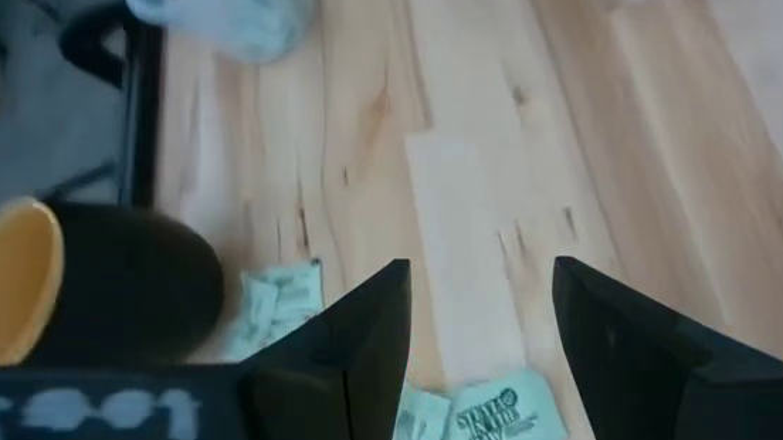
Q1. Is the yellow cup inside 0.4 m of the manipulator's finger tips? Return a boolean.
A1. True

